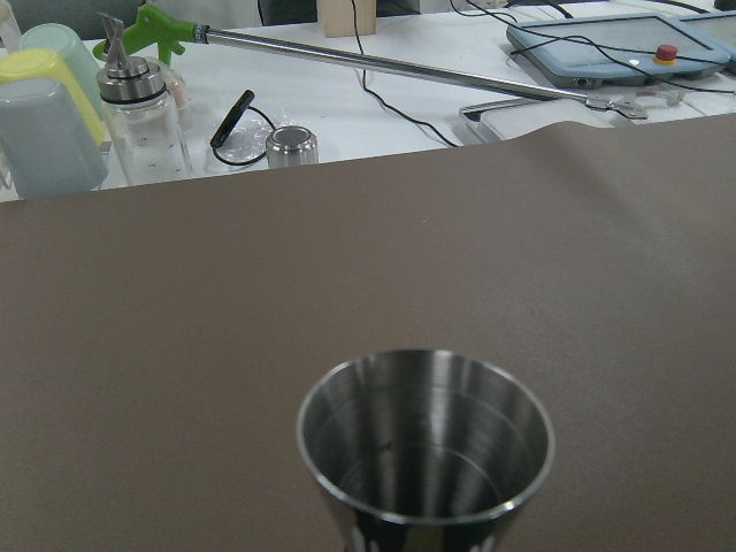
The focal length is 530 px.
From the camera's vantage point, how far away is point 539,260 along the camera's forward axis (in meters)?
0.360

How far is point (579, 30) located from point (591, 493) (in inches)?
34.82

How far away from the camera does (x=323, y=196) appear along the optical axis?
41.5cm

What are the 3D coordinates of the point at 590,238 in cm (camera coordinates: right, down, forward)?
(15.6, -2.9, 37.7)

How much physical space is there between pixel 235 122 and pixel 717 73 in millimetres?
762

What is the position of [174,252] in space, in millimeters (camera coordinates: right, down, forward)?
(-132, -18, 364)

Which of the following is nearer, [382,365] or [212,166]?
[382,365]

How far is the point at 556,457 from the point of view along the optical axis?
10.05 inches

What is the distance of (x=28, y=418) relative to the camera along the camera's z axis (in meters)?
0.269

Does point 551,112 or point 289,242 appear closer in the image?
point 289,242

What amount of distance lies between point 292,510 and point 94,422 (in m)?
0.112

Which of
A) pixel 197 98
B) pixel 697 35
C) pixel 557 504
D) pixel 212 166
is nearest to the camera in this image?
pixel 557 504

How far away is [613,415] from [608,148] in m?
0.282

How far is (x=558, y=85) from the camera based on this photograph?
807 mm

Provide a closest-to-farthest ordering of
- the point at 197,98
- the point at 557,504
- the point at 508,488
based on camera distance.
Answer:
the point at 508,488
the point at 557,504
the point at 197,98

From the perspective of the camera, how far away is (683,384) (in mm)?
286

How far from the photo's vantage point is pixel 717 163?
0.453 metres

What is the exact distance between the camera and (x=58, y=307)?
0.325m

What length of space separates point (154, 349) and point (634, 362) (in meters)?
0.268

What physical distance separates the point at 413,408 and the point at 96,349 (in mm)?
202

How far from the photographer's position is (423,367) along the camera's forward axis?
7.43 inches

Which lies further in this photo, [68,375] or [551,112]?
[551,112]

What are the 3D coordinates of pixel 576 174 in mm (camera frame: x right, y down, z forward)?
(170, -86, 438)
